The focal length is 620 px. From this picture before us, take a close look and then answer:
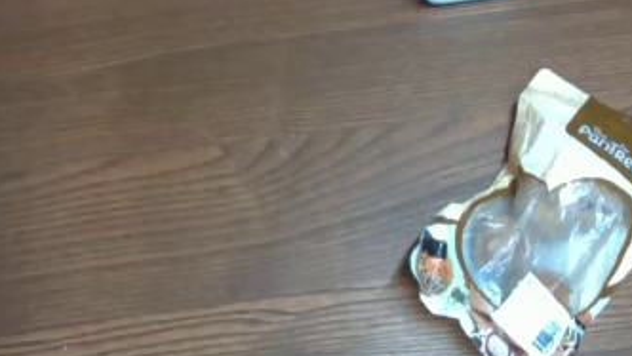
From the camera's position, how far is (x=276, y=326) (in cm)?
43.1

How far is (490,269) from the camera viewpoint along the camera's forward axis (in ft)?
1.293

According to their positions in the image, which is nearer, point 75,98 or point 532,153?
point 532,153

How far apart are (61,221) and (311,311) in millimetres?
194

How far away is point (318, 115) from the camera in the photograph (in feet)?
1.600

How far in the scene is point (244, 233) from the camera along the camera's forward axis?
457 millimetres

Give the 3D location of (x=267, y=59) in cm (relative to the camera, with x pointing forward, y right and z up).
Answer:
(50.8, -3.7, 9.4)

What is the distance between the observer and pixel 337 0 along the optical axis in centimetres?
52.5

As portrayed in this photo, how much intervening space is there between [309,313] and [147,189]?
0.153 m

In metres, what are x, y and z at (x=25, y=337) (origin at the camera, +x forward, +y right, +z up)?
(0.442, -0.197, -0.110)

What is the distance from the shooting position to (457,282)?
395 mm

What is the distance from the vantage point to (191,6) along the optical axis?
20.93 inches

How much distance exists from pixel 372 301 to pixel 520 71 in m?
0.222

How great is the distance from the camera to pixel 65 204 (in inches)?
18.72

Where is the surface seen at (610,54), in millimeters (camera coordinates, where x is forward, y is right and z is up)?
(490, 242, 102)

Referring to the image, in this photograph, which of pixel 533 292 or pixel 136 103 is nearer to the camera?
pixel 533 292

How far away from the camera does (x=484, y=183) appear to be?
0.457 meters

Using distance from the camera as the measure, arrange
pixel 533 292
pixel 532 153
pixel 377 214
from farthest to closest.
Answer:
1. pixel 377 214
2. pixel 532 153
3. pixel 533 292

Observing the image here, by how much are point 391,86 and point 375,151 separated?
0.057m

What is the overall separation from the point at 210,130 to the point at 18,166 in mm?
144

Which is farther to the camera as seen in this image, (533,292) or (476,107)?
(476,107)

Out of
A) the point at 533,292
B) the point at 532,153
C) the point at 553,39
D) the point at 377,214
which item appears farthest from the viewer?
the point at 553,39

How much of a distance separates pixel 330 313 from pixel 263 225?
0.081 meters
